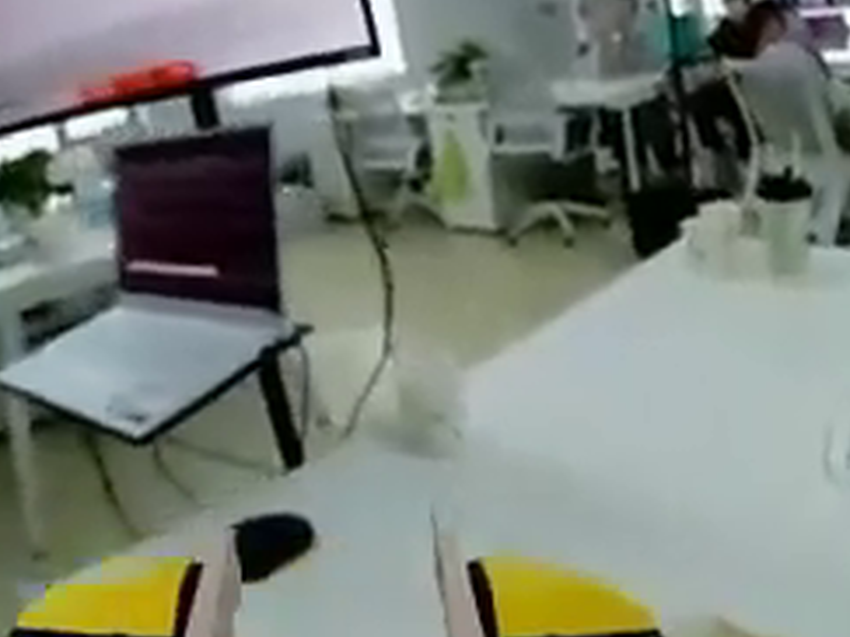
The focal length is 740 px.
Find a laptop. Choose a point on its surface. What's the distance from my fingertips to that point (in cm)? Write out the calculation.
Where the fingertips would meet: pixel (400, 522), depth ≈ 12.8 cm
Laptop: pixel (197, 313), depth ≈ 96.0 cm
Ahead = object depth - fingertip depth = 96.0 - 12.8 = 83.2 cm
Right of the fingertips ≈ -19.8 cm
Down from the fingertips ≈ 6.7 cm
Distance = √(ahead² + right² + down²) = √(83.2² + (-19.8)² + 6.7²) = 85.8 cm
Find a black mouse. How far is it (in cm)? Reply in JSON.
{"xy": [274, 540], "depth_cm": 61.7}
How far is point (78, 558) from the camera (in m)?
1.835
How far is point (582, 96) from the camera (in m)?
3.666
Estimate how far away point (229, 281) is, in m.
0.918
